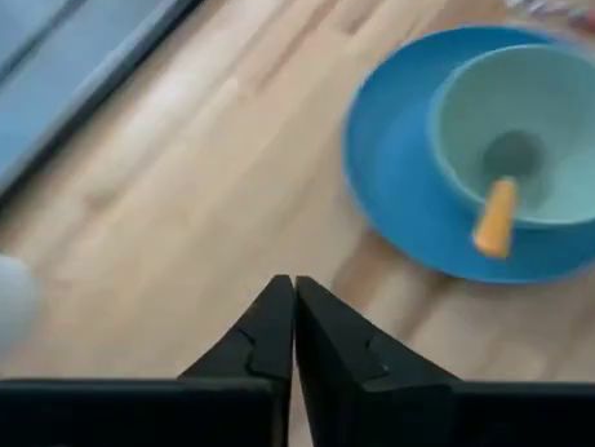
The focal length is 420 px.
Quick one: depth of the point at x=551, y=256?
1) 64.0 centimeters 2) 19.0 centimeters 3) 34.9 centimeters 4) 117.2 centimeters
3) 34.9 centimeters
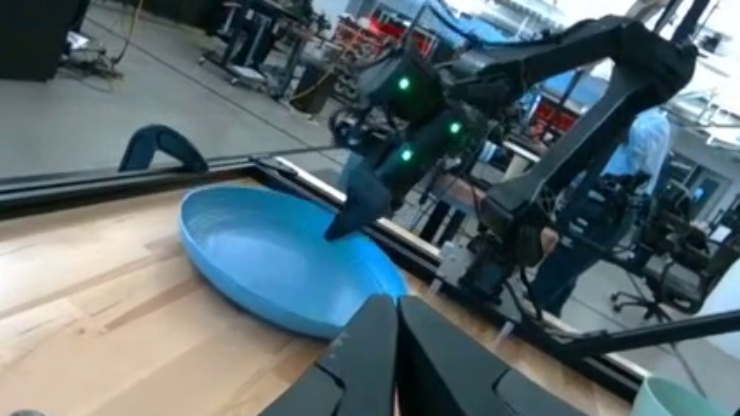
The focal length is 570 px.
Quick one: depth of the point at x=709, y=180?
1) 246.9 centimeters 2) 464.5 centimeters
2) 464.5 centimeters
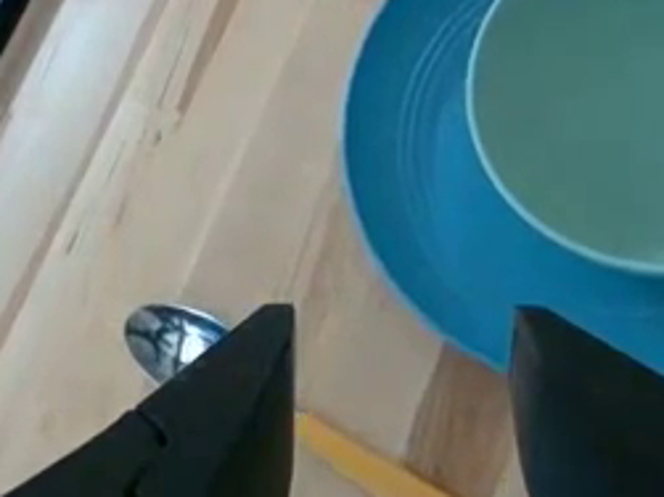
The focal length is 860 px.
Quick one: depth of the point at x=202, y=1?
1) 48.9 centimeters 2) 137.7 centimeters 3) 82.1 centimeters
1) 48.9 centimeters
